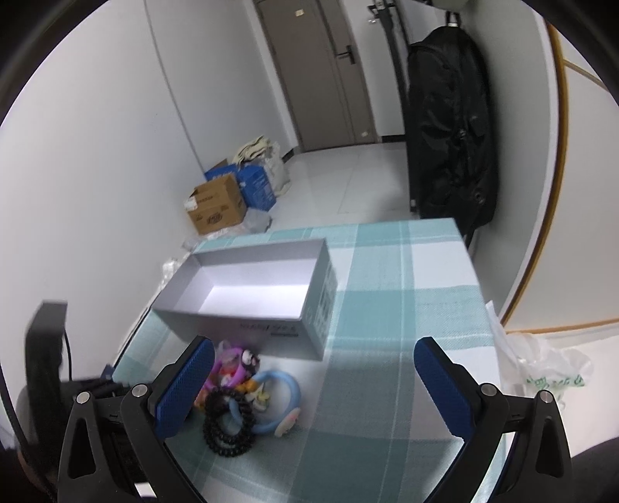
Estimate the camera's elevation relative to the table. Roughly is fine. 18 cm
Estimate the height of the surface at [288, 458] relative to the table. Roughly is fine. 0 cm
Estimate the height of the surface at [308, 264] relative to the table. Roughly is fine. 3 cm
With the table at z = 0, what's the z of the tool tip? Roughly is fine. 7 cm
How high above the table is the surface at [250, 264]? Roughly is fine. 3 cm
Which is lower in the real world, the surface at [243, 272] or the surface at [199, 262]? the surface at [243, 272]
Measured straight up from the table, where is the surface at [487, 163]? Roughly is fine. 5 cm
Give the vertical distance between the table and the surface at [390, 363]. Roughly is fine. 0 cm
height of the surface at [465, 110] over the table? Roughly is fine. 15 cm
